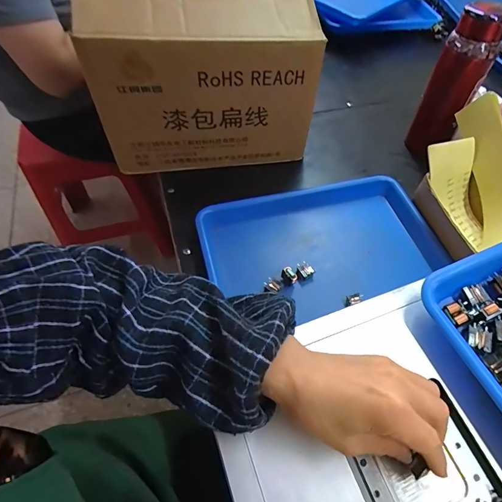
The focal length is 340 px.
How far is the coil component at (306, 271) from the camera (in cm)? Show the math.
Opposite edges: (304, 261), (304, 281)
Real size ≈ 2.7 cm
Size in pixels = 281 - 261 = 20 px
Depth = focal length * real size / size in pixels = 340 * 2.7 / 20 = 45.9 cm
